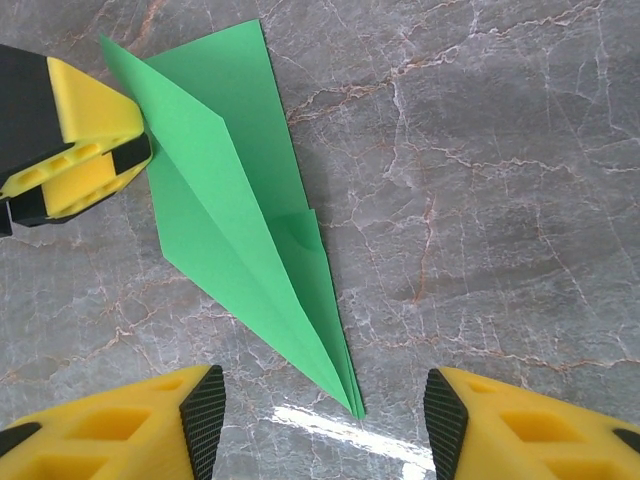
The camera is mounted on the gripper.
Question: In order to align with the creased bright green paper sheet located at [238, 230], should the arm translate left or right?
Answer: left

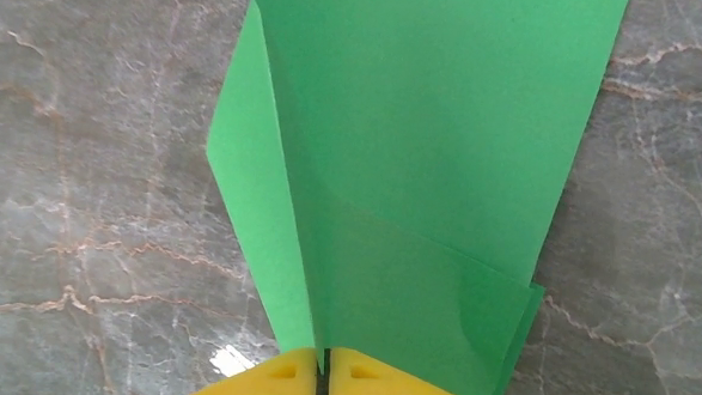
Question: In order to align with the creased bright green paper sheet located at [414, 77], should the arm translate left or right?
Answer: right

